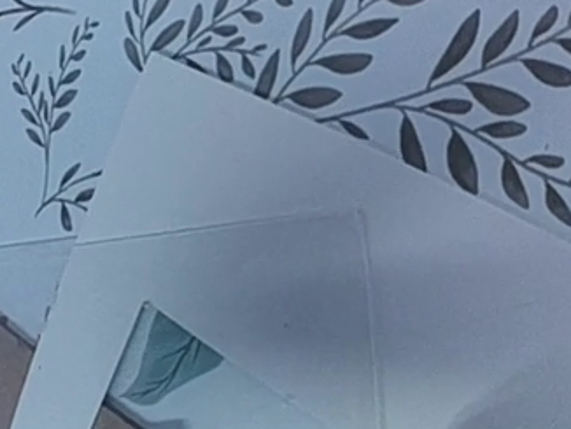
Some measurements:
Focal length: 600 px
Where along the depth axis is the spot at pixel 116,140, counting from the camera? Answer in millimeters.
135mm.
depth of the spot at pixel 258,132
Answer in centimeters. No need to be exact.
12cm.
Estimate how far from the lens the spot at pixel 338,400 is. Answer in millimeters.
108mm.
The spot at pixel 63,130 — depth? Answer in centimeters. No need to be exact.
14cm.
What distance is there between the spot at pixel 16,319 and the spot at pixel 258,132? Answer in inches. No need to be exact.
3in.
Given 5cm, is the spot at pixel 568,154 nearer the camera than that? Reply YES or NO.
NO.
